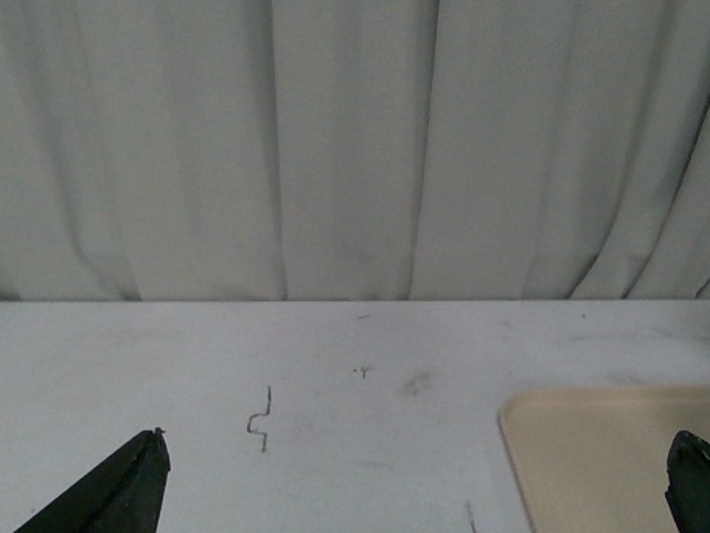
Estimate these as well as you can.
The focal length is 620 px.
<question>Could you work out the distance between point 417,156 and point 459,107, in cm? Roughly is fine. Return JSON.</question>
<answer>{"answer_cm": 5}</answer>
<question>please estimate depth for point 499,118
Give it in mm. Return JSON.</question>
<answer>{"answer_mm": 491}</answer>
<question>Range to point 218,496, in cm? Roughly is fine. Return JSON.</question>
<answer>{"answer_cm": 40}</answer>
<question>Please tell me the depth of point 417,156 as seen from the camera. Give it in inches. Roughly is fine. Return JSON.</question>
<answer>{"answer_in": 20}</answer>
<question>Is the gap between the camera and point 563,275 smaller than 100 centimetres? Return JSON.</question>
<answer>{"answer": true}</answer>
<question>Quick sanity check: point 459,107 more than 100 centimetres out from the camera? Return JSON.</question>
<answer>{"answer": false}</answer>
